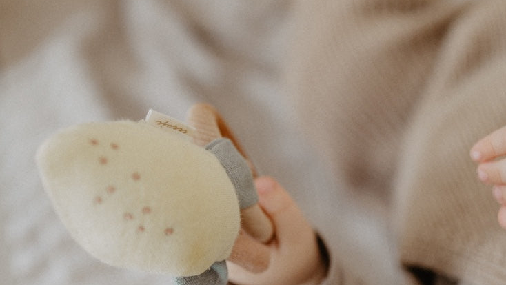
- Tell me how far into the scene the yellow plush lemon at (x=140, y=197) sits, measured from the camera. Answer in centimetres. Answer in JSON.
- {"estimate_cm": 58.7}
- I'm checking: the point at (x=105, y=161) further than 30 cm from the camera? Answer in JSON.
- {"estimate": true}
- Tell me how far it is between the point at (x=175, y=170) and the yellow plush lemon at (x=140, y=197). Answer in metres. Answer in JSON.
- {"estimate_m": 0.024}
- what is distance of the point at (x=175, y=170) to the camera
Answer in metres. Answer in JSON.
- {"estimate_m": 0.603}
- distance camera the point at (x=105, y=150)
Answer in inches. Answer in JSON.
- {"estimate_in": 23.0}
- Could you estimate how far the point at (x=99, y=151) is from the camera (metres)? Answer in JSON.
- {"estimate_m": 0.583}
